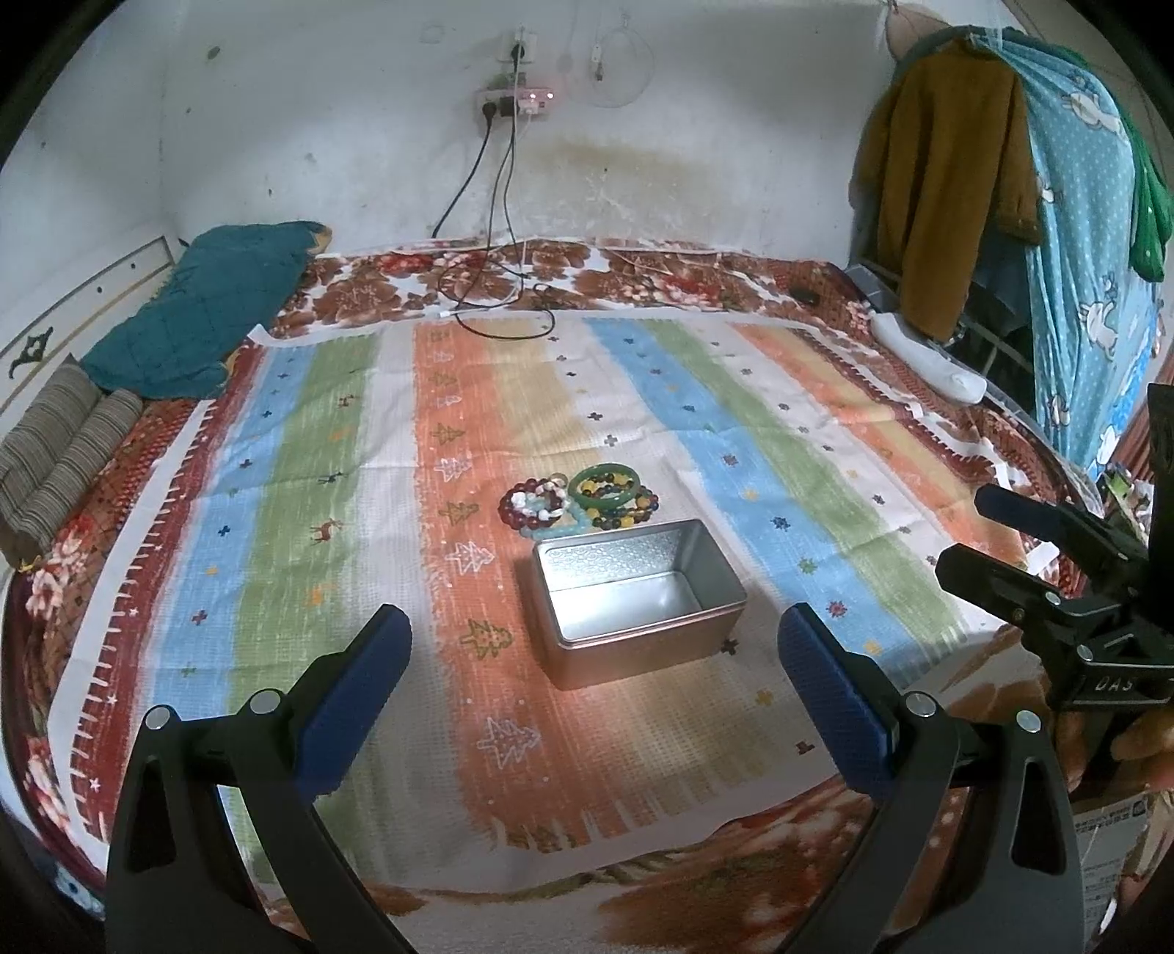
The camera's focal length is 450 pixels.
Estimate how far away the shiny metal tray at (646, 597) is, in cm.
35.3
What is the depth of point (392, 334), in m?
0.71
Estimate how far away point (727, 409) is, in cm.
64.7
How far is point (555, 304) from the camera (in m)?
0.89
